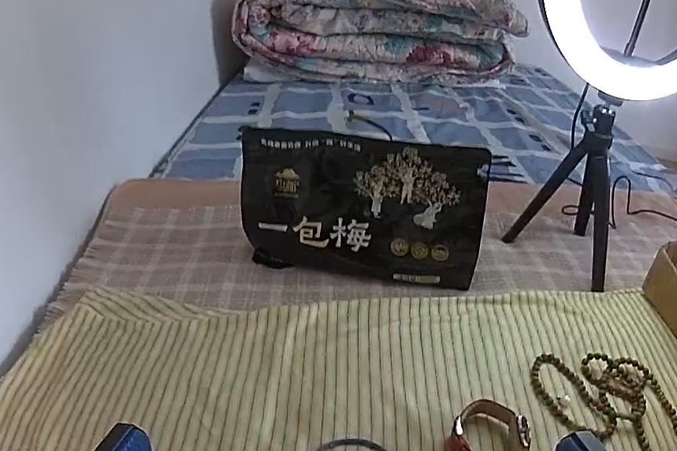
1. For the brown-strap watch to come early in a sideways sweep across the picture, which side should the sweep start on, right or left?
right
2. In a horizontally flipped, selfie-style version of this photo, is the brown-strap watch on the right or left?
left
